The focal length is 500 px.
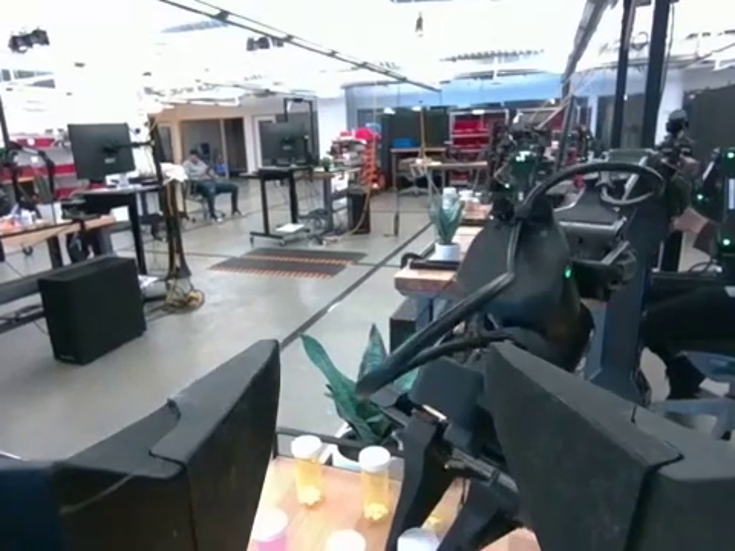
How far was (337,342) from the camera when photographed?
10.755ft

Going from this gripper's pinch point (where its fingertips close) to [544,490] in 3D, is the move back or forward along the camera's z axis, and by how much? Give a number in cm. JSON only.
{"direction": "back", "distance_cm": 2.6}

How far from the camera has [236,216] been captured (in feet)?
22.201

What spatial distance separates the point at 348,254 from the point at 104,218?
250.0cm

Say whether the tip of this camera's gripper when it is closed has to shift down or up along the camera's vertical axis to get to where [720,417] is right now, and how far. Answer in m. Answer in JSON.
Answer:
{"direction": "down", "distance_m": 0.560}

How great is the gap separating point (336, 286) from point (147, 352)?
67.94 inches

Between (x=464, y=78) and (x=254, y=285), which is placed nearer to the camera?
(x=254, y=285)

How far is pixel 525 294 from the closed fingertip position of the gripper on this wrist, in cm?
20.3

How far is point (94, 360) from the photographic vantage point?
309.6 cm

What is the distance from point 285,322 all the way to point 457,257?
6.610 feet

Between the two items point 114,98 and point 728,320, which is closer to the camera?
point 728,320

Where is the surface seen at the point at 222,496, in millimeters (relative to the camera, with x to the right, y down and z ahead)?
(-20, 31, 67)

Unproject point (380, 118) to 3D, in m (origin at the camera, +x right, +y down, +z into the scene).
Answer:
(0.146, -1.811, 5.749)

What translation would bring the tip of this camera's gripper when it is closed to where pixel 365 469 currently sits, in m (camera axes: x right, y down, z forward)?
(-0.008, 0.149, 0.320)

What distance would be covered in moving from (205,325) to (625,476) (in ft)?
12.496

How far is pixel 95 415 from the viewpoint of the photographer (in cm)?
248.7

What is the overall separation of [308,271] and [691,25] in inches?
164.38

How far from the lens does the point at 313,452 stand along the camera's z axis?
446mm

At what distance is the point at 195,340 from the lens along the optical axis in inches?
132.95

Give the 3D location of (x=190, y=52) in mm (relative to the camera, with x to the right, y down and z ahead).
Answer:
(-1943, -2446, 5361)

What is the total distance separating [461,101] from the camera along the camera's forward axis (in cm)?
569.8

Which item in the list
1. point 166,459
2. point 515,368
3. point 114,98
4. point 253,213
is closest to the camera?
point 166,459

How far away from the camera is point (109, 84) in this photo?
5169 millimetres

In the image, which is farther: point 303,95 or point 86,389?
point 303,95

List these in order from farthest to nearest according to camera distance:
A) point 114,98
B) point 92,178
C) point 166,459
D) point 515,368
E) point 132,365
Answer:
point 114,98, point 92,178, point 132,365, point 515,368, point 166,459

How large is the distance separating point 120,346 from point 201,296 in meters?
0.940

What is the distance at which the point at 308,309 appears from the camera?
12.717 ft
